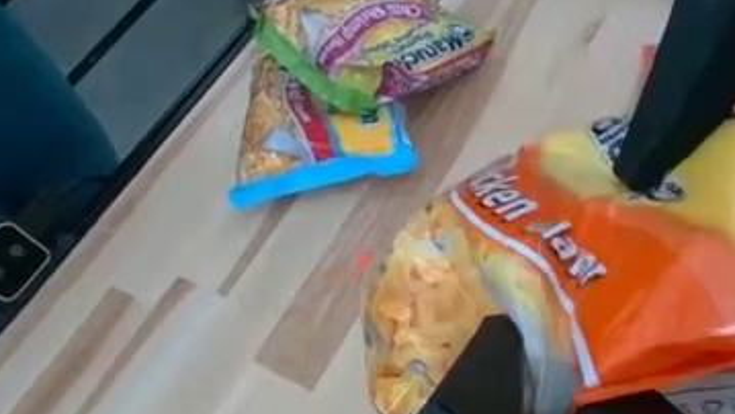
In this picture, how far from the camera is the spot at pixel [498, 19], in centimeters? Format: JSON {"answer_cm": 50.3}
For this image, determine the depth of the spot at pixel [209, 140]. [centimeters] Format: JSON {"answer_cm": 52.5}
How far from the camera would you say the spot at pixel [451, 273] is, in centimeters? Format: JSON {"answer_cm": 11.5}
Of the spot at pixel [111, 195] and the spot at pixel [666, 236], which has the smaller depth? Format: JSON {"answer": "spot at pixel [666, 236]"}
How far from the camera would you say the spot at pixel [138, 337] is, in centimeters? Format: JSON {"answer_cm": 43.7}
